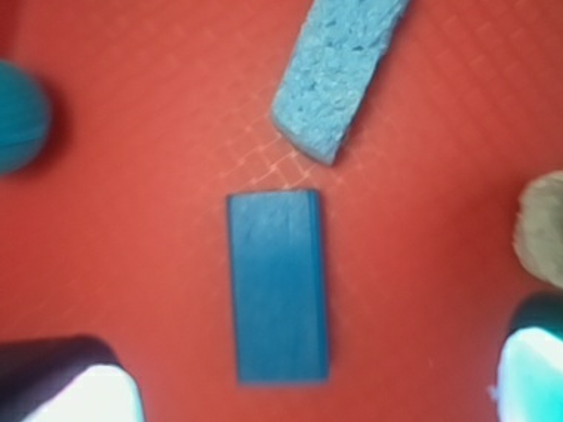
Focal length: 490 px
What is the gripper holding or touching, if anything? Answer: Nothing
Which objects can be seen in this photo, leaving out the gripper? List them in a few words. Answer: Blue block, light blue spongy piece, teal ball, pale rounded object
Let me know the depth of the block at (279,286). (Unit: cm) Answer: 16.1 centimeters
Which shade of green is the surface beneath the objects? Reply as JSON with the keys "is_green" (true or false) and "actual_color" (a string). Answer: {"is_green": false, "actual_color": "red"}
